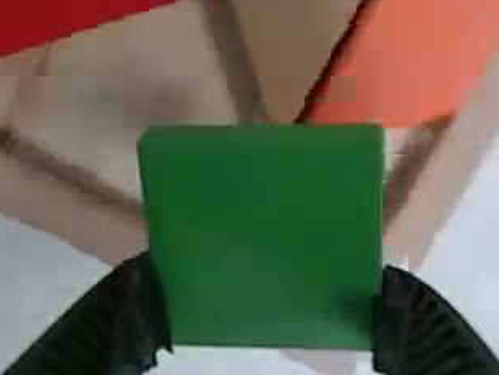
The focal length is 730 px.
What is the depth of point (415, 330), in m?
0.11
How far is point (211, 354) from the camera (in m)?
0.16
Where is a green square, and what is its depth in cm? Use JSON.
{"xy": [261, 213], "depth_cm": 11.0}
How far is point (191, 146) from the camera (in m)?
0.11
